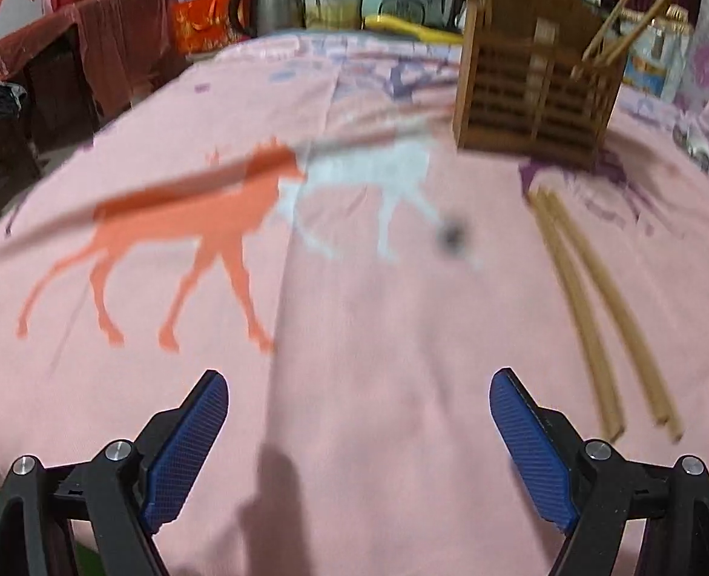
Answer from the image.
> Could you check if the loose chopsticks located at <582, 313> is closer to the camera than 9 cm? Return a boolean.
false
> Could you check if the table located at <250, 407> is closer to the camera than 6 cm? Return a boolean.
false
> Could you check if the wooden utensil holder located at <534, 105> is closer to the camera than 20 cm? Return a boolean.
false
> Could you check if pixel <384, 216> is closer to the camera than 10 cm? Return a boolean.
false
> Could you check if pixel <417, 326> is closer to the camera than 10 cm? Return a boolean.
false
